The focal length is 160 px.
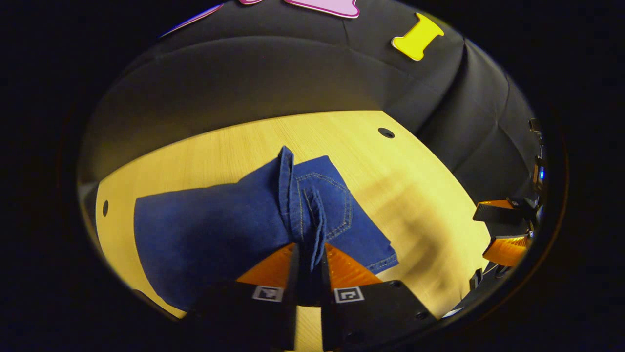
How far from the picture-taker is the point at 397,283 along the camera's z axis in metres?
0.065

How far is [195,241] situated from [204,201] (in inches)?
2.27

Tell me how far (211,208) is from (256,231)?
2.56 inches

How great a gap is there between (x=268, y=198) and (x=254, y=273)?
10.1 centimetres

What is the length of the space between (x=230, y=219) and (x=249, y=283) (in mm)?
95

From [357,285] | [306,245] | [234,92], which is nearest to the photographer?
[357,285]

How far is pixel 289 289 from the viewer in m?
0.075

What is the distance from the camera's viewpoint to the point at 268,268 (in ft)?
0.323

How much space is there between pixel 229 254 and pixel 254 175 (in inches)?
4.57

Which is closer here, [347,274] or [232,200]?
[347,274]

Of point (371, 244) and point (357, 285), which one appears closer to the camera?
point (357, 285)

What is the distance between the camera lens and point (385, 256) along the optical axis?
0.151m

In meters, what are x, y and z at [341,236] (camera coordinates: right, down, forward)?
(0.032, 0.072, 0.160)

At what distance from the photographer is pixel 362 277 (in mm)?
88

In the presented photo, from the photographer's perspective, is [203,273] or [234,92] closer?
[203,273]

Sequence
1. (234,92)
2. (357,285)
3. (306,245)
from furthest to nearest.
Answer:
(234,92)
(306,245)
(357,285)

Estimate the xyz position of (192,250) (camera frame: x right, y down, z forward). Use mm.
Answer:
(-133, 89, 118)

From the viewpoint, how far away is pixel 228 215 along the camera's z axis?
0.153m

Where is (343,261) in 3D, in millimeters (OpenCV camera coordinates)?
(26, 78, 113)

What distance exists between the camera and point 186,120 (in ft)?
0.677

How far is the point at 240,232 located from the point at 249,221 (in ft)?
0.057

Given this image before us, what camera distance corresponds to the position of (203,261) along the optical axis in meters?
0.115

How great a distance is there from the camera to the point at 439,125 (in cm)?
48.7
